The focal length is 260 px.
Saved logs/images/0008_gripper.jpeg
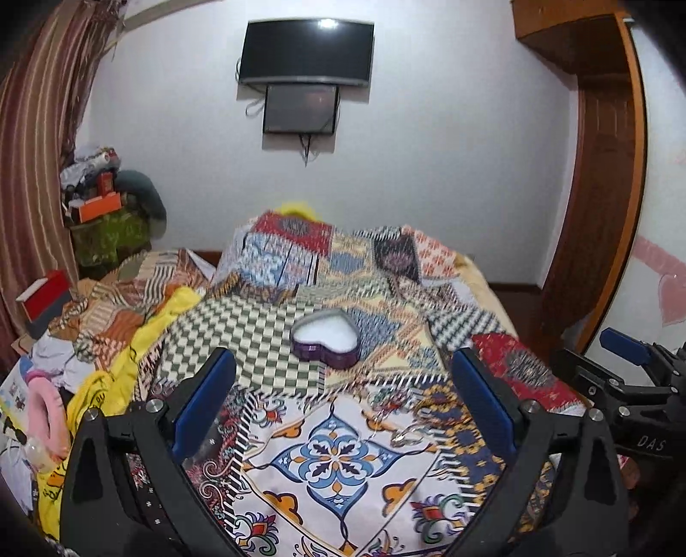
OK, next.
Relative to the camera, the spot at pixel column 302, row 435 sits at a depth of 0.228 meters.
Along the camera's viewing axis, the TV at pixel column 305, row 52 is 1.057 meters out.
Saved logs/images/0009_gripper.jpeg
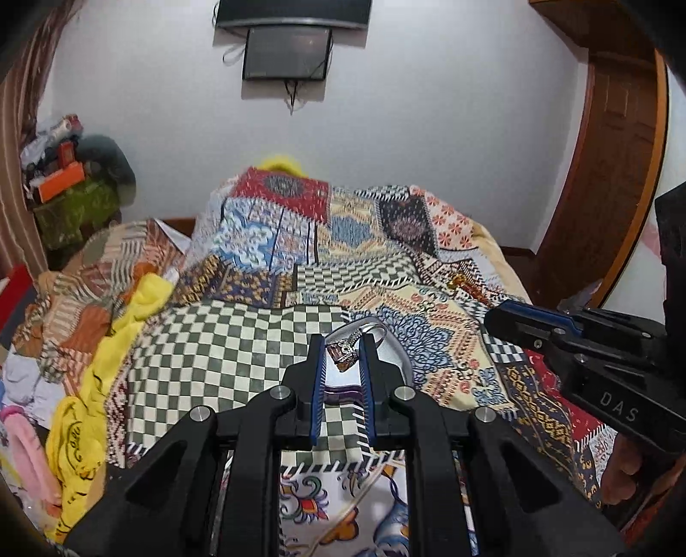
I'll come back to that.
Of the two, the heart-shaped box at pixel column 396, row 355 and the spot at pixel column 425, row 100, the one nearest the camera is the heart-shaped box at pixel column 396, row 355.
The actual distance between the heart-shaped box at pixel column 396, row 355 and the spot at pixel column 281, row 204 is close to 0.453 meters.
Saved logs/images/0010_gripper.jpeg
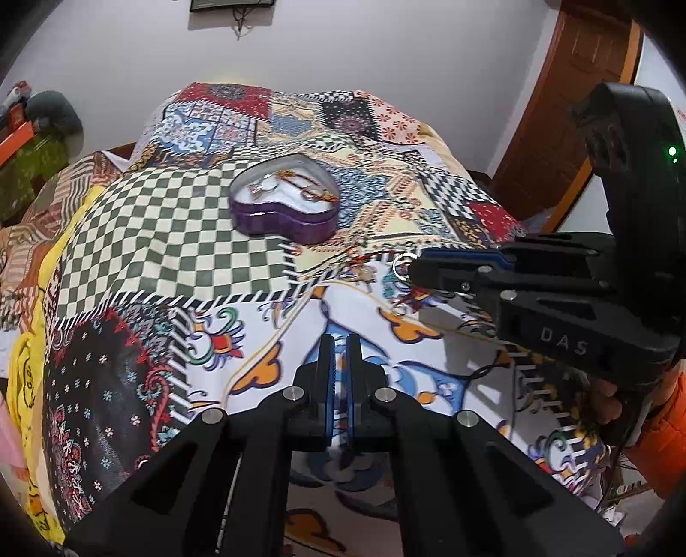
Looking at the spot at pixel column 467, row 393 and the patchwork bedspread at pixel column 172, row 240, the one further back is the patchwork bedspread at pixel column 172, row 240.
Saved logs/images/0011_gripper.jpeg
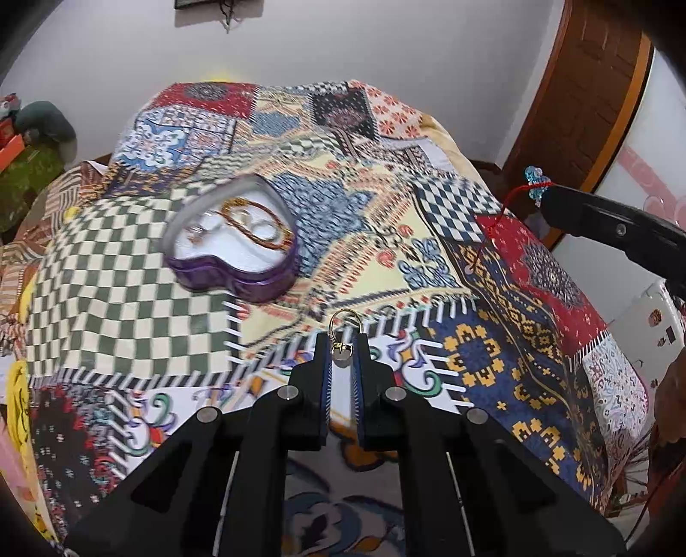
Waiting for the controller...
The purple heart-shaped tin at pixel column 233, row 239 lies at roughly 0.166 meters from the camera.
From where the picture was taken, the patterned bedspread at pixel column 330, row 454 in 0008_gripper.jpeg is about 0.197 meters away.
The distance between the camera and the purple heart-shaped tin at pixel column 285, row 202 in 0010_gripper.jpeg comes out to 0.211 meters.
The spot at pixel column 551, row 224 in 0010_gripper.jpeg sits 0.973 meters from the camera.
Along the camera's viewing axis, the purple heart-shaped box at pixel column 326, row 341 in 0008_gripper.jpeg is 0.355 meters out.
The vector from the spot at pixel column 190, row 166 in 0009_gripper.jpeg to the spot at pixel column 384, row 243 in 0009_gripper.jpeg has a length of 1.233 meters.
